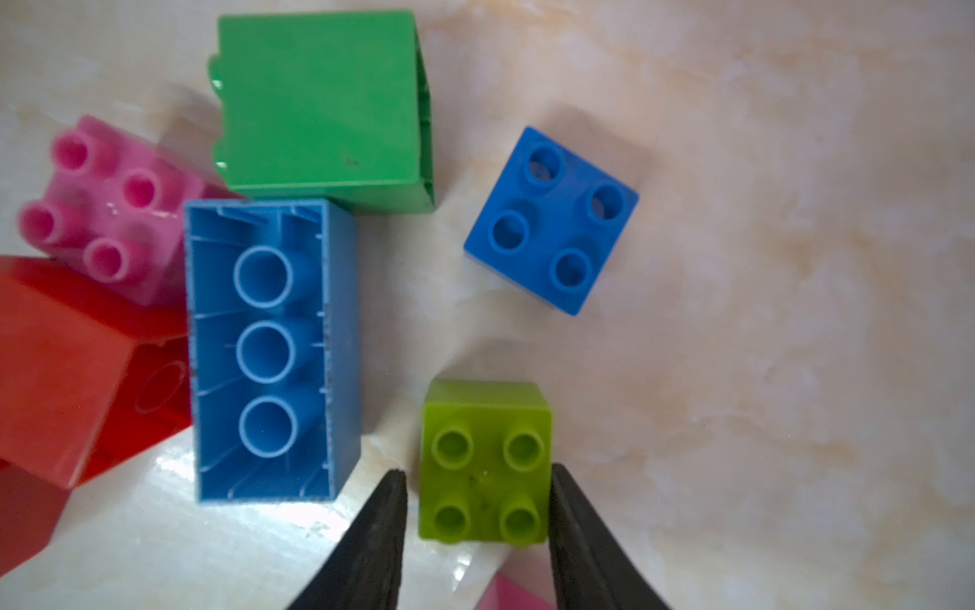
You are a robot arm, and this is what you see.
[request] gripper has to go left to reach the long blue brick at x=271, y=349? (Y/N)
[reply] Y
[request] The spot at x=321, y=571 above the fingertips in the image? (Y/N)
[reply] N
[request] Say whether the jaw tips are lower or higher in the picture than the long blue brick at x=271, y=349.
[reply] lower
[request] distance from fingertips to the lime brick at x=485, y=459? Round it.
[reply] approx. 2 cm
